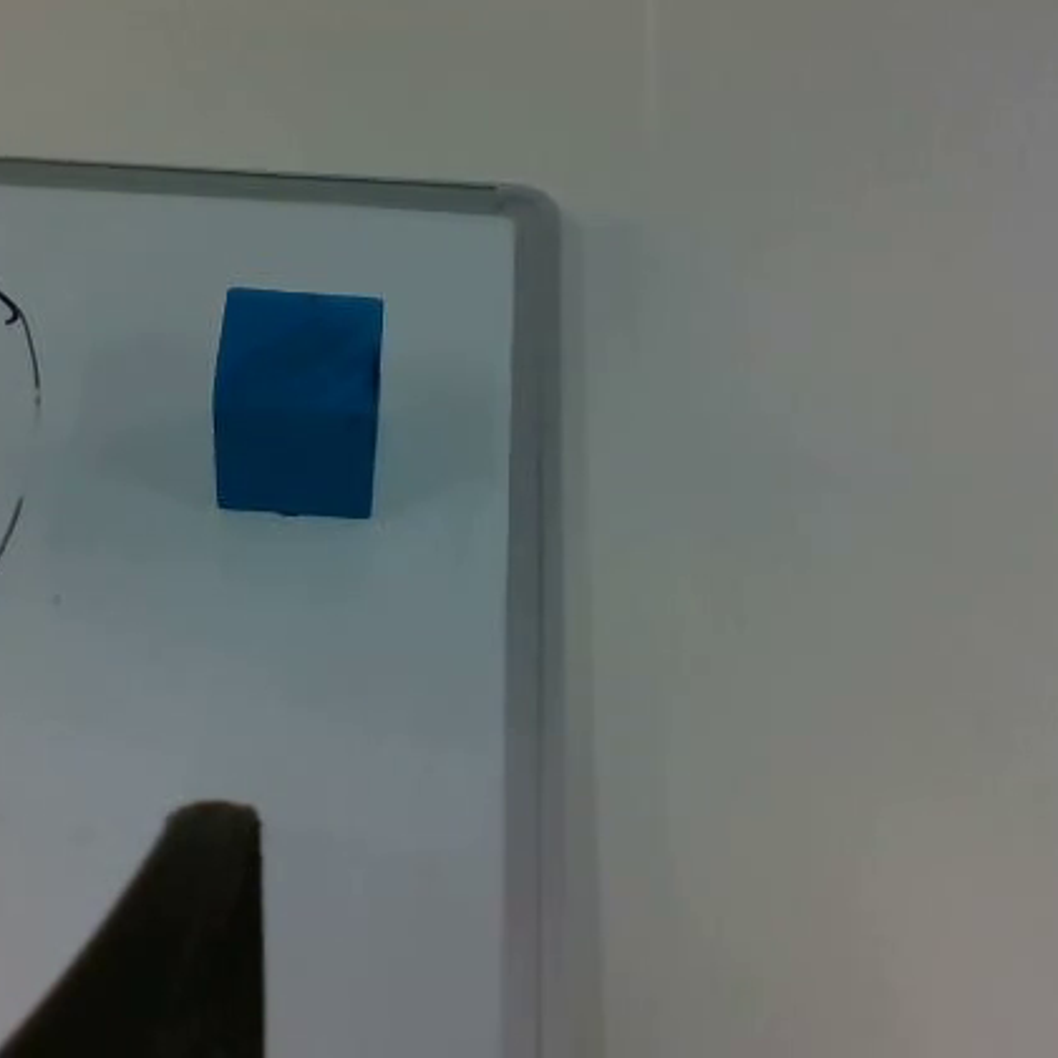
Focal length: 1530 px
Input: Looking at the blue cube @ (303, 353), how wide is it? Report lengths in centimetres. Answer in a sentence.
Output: In reality, the blue cube @ (303, 353) is 5 centimetres wide.
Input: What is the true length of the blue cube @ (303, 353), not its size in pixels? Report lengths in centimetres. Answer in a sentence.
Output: The longest visible dimension of the blue cube @ (303, 353) is 7 centimetres.
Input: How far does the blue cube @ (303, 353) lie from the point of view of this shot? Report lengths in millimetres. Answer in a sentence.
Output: The estimated depth of the blue cube @ (303, 353) from the camera is 455 millimetres.
